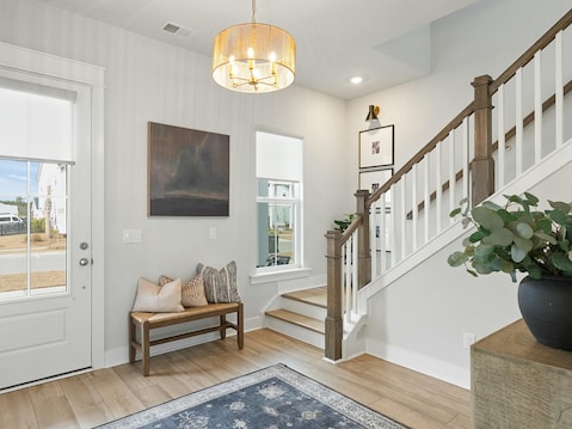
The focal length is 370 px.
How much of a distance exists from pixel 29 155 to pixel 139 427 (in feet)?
6.90

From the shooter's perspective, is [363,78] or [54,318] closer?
[54,318]

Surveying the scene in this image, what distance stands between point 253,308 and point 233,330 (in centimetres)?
35

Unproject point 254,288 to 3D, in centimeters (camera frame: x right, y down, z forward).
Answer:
(-37, 85, 420)

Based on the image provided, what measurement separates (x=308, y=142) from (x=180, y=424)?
352 centimetres

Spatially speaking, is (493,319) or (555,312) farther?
(493,319)

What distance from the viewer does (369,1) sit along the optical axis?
113 inches

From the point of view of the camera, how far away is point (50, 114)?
2768 millimetres

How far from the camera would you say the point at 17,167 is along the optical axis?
263 centimetres

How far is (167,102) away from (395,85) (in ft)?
9.37

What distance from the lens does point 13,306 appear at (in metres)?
2.60

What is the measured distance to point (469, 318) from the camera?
289 cm

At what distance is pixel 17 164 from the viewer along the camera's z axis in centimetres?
263

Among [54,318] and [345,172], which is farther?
[345,172]

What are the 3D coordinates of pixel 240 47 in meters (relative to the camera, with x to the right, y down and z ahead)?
(-0.27, -0.98, 2.14)

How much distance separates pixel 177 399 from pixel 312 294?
7.20 ft

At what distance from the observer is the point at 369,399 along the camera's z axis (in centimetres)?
266

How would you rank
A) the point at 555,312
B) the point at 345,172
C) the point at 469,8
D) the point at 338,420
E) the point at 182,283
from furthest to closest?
the point at 345,172 → the point at 469,8 → the point at 182,283 → the point at 338,420 → the point at 555,312

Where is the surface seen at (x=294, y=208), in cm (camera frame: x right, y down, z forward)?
(10, -8, 477)

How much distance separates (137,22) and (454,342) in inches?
145

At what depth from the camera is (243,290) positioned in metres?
4.09

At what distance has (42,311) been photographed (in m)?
2.73

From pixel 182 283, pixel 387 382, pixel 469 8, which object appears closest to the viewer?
pixel 387 382
